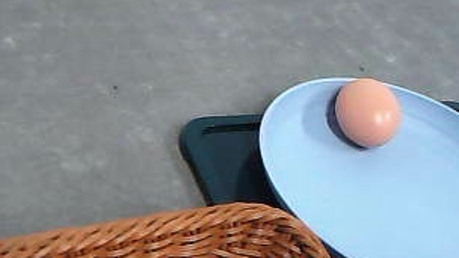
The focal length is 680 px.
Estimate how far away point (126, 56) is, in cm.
55.0
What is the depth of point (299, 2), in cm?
68.5
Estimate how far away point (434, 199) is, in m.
0.499
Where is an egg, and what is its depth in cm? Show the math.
Pixel: (366, 107)
Opposite edges: (356, 79), (378, 145)
Span in the image = sqrt((378 - 356)^2 + (145 - 79)^2) = 70 px
Actual span ≈ 5.3 cm
Depth = focal length * actual span / span in the image = 680 * 5.3 / 70 = 51.5 cm
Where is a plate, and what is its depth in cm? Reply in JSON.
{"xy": [440, 213], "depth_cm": 48.9}
